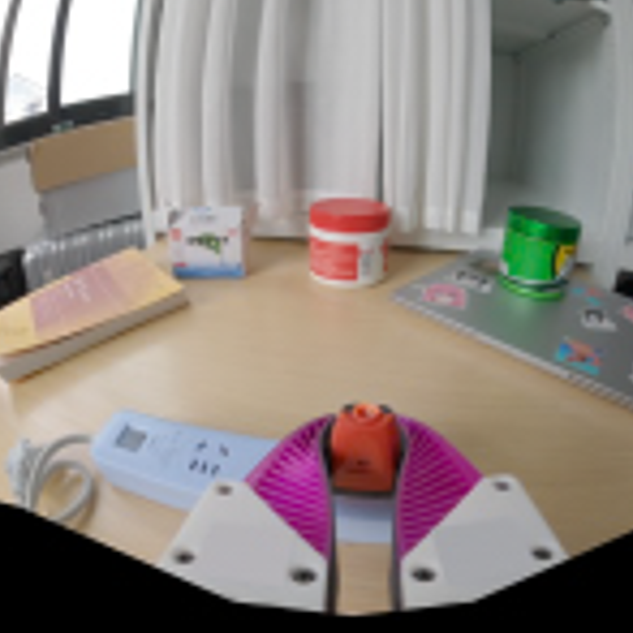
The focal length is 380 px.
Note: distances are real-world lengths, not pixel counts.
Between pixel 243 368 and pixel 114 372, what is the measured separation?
0.122 metres

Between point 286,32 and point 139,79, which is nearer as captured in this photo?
point 286,32

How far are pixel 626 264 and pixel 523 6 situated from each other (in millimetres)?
490

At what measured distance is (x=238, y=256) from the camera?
458 mm

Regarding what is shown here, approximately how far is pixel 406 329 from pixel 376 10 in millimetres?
399

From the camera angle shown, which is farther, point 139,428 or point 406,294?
point 406,294

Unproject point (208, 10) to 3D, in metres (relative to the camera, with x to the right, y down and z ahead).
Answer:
(-0.166, -0.416, 0.378)

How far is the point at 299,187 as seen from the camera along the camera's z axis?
1.686 feet

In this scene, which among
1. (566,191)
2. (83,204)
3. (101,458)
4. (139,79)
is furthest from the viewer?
(83,204)

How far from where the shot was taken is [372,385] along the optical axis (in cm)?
29.0

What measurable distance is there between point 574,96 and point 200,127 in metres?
0.698

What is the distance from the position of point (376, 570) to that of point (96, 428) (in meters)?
0.217

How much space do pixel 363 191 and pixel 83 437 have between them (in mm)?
434

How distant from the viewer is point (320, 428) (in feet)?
0.442

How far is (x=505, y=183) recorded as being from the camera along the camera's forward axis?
85.2 centimetres

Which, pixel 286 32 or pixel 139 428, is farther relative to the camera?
pixel 286 32

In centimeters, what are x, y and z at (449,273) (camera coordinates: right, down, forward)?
(15.7, -4.9, 42.3)

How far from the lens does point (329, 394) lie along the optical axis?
28.5cm

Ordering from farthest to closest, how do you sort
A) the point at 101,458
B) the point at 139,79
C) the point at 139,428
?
1. the point at 139,79
2. the point at 139,428
3. the point at 101,458

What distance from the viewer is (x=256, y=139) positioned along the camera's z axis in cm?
47.2

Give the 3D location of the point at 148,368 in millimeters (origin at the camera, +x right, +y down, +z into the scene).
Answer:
(-150, 49, 311)

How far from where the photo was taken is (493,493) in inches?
3.48

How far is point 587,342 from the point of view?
28.7 cm
